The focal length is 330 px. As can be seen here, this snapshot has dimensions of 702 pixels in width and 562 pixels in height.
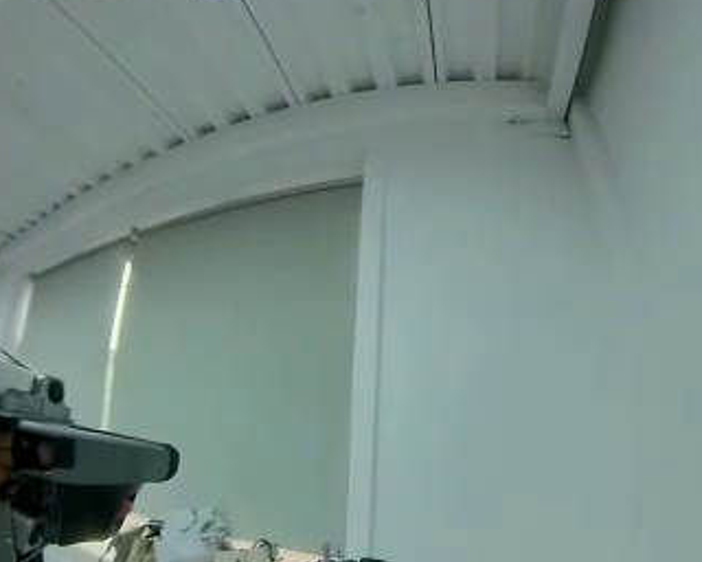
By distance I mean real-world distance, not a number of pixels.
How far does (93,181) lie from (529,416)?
10.378ft

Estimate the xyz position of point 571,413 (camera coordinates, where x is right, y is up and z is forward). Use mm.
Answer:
(870, -466, 1066)

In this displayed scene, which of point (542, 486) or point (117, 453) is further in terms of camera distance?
point (542, 486)

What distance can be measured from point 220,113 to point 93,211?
1.263 m

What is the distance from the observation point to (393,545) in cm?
97.9

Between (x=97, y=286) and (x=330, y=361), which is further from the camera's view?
(x=97, y=286)

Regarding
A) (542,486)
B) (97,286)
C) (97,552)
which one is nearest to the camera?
(542,486)

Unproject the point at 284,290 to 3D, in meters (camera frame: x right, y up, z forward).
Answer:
(-0.347, -0.044, 1.739)

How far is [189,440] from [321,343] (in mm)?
897

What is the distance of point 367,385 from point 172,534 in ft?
4.098

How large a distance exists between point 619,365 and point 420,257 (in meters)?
0.934

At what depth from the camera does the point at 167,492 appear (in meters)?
1.424

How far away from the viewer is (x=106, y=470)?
0.489 feet

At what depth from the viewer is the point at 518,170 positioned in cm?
159.7

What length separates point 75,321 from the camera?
6.975 ft

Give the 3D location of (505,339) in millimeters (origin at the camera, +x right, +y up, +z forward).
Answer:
(628, -210, 1257)

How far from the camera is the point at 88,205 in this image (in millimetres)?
2264

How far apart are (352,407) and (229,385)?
72.4 centimetres

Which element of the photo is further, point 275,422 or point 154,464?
point 275,422

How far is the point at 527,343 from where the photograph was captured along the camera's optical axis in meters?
1.229

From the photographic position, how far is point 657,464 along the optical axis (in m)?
0.653

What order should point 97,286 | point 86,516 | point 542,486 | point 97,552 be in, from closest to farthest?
point 86,516 < point 542,486 < point 97,552 < point 97,286

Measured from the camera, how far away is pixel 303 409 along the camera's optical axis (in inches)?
57.12
